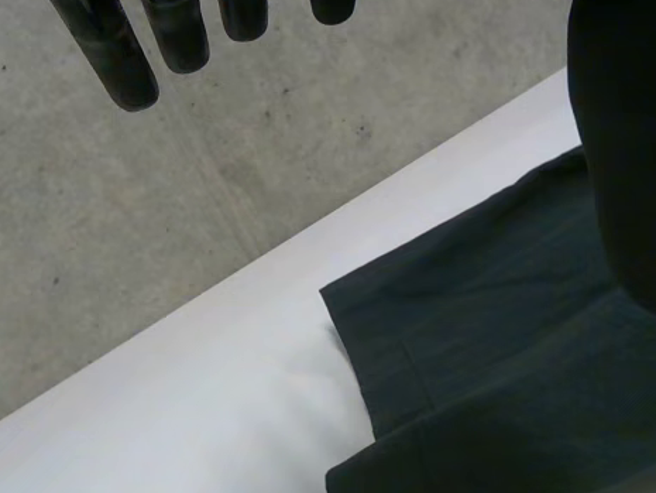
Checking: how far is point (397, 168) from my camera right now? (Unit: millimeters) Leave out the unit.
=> 787
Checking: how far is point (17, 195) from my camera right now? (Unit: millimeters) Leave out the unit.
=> 597
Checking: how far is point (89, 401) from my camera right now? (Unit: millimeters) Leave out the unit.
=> 524
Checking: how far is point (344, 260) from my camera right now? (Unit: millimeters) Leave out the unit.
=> 533
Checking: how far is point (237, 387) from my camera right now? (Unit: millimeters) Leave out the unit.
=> 399
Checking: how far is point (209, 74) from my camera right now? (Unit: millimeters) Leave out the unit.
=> 667
